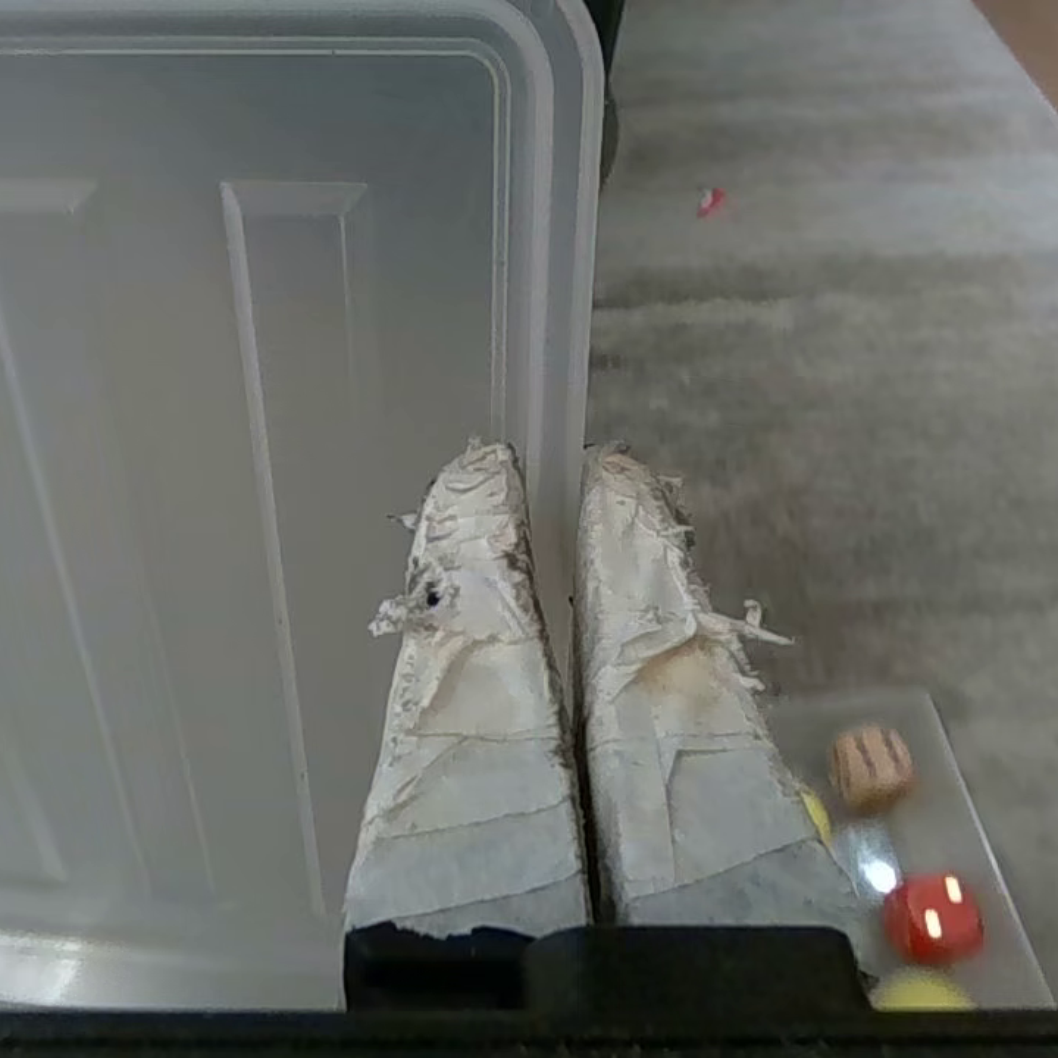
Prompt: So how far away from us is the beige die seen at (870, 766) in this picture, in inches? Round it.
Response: 27 in

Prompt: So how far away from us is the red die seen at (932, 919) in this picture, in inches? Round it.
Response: 25 in

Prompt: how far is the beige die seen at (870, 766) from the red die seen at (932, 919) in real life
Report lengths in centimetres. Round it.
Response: 11 cm

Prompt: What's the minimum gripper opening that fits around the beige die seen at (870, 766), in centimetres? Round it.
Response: 6 cm

